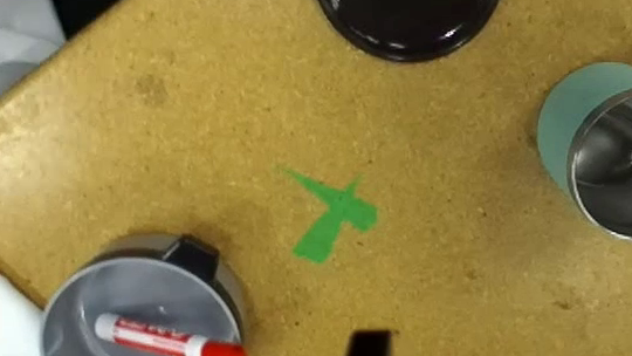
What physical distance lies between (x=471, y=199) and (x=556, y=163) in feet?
0.28

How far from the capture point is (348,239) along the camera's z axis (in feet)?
1.97

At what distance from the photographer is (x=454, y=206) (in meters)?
0.59

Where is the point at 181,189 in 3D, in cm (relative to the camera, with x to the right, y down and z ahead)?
(-8.7, 0.9, 60.0)

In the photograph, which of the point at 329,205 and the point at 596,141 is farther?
the point at 329,205

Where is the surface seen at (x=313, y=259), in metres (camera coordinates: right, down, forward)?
(-0.001, 0.057, 0.607)

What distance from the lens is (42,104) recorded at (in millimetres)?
592

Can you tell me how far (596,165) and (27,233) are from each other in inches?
14.89

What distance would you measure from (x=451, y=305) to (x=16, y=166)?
302mm

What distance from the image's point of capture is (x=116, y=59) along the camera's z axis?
22.88 inches

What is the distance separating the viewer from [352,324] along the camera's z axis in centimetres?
61.8

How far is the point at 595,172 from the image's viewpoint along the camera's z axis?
20.65 inches

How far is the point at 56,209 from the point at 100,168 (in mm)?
42

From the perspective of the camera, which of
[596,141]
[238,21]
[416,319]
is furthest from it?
[416,319]

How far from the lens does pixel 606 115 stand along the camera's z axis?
1.687 feet

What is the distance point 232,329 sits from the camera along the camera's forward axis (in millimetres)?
598

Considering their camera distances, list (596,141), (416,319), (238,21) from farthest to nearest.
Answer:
(416,319) > (238,21) > (596,141)

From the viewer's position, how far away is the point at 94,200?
1.989 ft

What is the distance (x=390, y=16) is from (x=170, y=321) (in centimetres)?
25.5

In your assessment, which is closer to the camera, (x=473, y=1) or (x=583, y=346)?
(x=473, y=1)

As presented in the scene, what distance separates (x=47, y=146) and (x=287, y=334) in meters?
0.20

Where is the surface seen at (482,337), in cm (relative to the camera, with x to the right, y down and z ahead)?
(12.2, 11.7, 61.6)

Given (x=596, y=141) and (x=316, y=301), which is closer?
(x=596, y=141)
